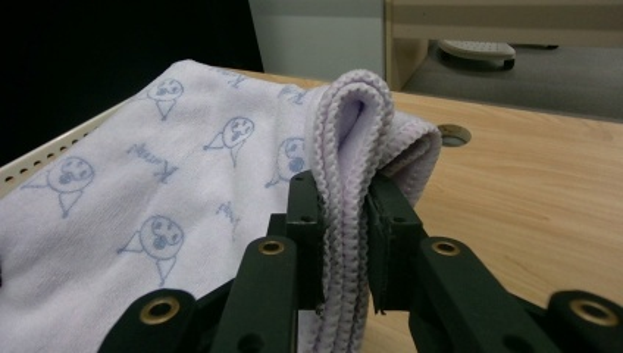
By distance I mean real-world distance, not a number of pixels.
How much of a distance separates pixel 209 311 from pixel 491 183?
33.4 centimetres

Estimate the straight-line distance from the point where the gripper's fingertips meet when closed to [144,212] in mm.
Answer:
83

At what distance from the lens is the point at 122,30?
3.448 ft

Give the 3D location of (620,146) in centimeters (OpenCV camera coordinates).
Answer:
(32.9, -3.2, 33.7)

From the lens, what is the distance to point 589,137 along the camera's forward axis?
0.354 meters

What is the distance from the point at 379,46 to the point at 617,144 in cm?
121.7

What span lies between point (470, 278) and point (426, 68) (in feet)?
6.343

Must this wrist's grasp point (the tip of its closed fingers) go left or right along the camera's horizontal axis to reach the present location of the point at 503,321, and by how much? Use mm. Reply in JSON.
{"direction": "right", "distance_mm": 21}

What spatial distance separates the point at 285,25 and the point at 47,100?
3.347 ft

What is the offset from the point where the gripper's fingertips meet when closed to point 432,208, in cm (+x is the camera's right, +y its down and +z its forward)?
(11.1, 2.5, 20.2)

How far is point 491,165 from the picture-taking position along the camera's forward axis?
345mm

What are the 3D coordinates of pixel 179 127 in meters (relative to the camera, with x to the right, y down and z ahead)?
(-0.068, -0.025, 0.165)

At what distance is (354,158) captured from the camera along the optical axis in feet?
0.305

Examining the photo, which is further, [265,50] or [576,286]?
[265,50]

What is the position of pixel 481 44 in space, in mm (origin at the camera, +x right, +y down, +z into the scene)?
(887, -683, 1652)

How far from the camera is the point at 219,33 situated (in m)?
1.342

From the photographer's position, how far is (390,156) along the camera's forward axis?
9.9cm

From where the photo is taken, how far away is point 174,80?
7.11 inches

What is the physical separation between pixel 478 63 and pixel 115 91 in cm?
173.0

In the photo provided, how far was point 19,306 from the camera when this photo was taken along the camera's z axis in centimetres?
11.4

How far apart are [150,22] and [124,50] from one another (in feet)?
0.464

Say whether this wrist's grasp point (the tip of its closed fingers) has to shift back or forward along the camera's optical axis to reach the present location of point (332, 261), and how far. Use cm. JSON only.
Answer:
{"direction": "back", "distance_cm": 2.2}

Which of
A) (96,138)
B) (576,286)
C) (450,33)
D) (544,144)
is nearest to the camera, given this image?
(96,138)

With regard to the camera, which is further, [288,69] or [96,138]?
[288,69]

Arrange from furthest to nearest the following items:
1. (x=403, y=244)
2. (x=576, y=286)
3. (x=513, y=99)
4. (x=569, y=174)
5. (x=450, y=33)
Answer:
(x=513, y=99), (x=450, y=33), (x=569, y=174), (x=576, y=286), (x=403, y=244)

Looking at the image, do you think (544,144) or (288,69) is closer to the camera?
(544,144)

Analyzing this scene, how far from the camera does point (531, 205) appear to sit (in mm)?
298
